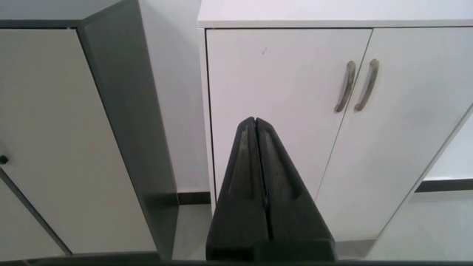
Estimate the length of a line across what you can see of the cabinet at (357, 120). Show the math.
Physical size ≈ 45.2 cm
Endpoints: (209, 120), (461, 120)
Size in pixels = 461 - 209 = 252 px
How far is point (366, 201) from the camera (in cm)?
57.8
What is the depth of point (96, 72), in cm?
34.6
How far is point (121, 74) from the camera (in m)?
0.429
